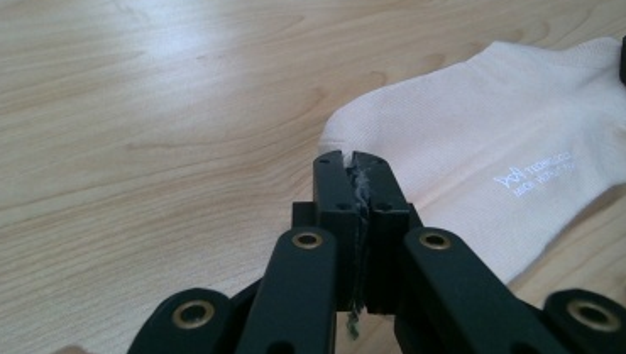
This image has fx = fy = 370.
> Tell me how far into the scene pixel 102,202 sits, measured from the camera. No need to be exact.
136 mm.
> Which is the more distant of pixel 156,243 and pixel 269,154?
Pixel 269,154.
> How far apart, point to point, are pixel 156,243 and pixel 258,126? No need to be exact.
70 mm.
